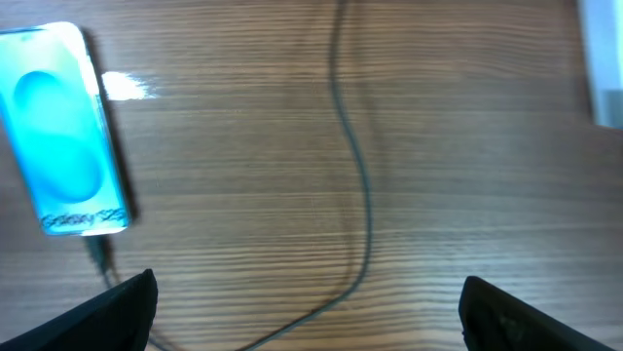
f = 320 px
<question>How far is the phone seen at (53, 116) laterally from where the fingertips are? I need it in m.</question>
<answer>0.179 m to the left</answer>
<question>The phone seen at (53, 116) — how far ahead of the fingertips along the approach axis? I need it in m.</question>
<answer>around 0.142 m</answer>
